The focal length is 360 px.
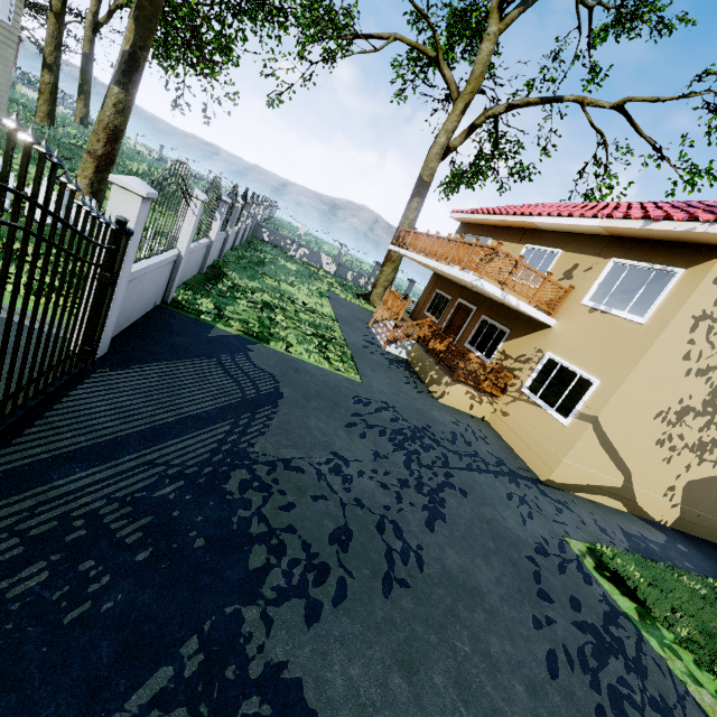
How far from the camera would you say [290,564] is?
3.72m

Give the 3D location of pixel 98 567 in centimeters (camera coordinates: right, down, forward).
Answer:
(-209, 168, 288)

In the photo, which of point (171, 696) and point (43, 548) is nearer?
point (171, 696)

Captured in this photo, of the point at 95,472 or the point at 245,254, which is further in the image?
the point at 245,254

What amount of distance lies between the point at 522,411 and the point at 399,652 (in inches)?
342

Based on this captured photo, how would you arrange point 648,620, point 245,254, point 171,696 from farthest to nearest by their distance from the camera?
1. point 245,254
2. point 648,620
3. point 171,696

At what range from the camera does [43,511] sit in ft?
10.0

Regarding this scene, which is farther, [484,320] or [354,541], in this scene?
[484,320]

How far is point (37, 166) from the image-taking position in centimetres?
261

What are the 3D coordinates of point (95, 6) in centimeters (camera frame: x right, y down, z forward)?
(-2478, -3323, 3381)

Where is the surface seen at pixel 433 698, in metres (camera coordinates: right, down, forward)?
(0.66, 3.02, 3.19)

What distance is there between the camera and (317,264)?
27.5 m

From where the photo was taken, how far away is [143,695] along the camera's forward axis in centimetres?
235

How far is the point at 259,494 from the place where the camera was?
172 inches

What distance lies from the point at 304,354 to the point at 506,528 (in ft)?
19.2

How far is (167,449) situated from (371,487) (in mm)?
2939

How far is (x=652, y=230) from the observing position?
8.50 meters

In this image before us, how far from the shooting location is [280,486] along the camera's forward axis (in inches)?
183

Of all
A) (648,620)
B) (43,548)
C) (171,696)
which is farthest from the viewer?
(648,620)

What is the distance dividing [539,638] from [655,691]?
1.71m

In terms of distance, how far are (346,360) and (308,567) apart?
709 cm

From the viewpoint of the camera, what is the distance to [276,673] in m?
2.80

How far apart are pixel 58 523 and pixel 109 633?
3.48 ft
